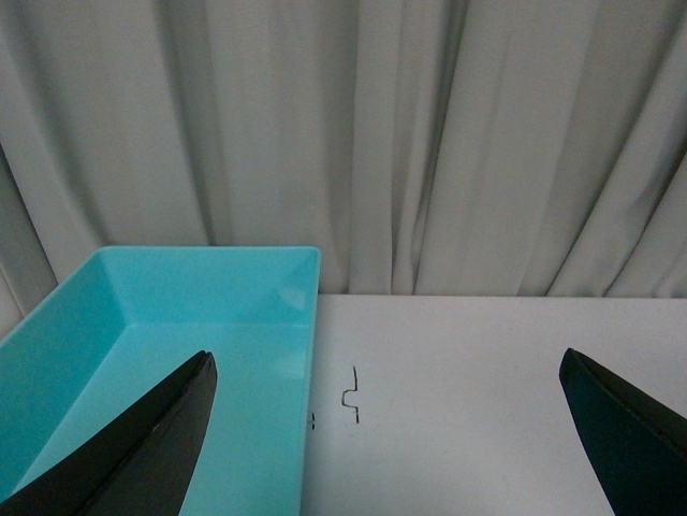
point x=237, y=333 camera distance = 49 cm
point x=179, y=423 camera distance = 8 cm
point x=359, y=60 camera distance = 38 cm
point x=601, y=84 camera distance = 42 cm
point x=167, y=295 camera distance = 48 cm
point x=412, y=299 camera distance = 55 cm
